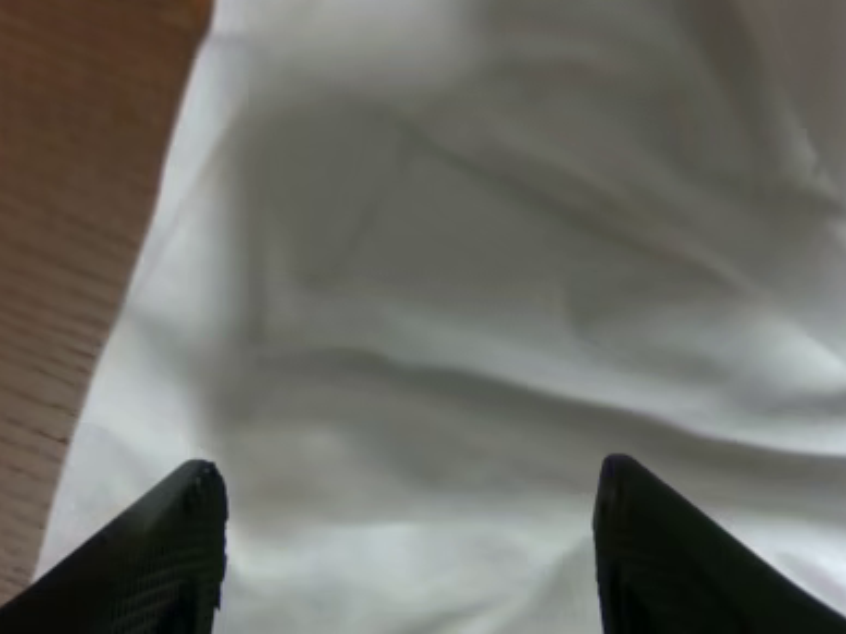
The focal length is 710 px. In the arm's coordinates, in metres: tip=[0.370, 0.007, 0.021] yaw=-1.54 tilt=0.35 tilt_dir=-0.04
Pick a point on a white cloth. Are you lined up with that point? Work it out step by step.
White cloth: at (622, 190)
Where the gripper would land: (385, 411)
Gap right in the picture ≈ 0.040 m
Gap up in the picture ≈ 0.040 m
Picture right, in the arm's axes = (cos(yaw), sin(yaw)) = (cos(-1.54), sin(-1.54)) = (0.031, -1.000)
Picture up, in the arm's axes = (-sin(yaw), cos(yaw)) = (1.000, 0.031)
Move = gap right × picture right + gap up × picture up = 0.040 × (0.031, -1.000) + 0.040 × (1.000, 0.031) = (0.041, -0.039) m
New position = tip + move = (0.370, 0.007) + (0.041, -0.039) = (0.411, -0.032) m
Length of the move = √(0.041² + (-0.039)²) = 0.057 m
Lined up (within 0.02 m)? 0.057 ≥ 0.02, so no
